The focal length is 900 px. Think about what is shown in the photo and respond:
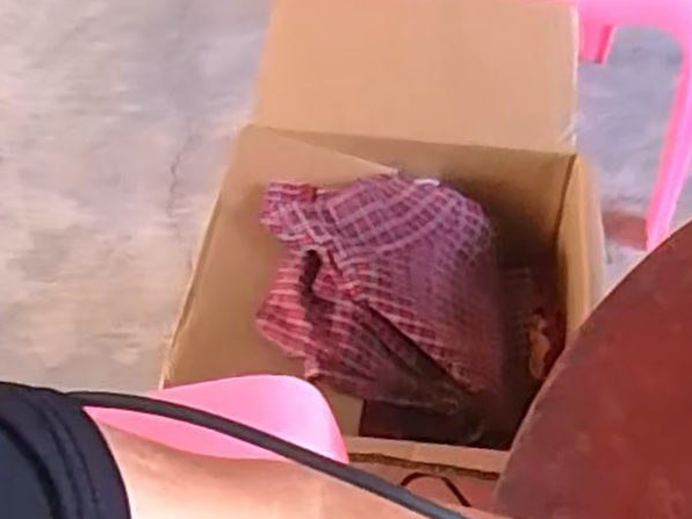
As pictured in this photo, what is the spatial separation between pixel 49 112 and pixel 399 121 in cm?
60.5

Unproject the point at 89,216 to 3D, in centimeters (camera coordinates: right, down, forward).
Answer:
(-34.0, -5.6, 120.9)

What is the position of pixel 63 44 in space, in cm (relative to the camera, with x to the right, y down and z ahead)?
(-43.3, -32.9, 140.4)

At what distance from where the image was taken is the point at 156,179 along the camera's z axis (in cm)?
127.1

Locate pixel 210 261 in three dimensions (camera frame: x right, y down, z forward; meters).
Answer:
(-0.116, 0.002, 0.776)

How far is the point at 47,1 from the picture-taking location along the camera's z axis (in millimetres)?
1448

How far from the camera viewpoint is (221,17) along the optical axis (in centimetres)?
141.6

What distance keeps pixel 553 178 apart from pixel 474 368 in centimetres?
22.1

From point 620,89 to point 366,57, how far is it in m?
0.532

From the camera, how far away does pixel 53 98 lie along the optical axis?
1.339 metres

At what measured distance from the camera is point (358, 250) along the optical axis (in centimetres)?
75.4

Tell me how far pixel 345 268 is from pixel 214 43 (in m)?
0.740

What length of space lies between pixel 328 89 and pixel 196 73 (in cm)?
44.5

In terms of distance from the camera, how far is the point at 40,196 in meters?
1.240

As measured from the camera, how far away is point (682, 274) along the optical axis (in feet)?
1.609

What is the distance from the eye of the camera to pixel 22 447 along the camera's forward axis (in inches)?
9.16

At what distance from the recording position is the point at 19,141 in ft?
4.222
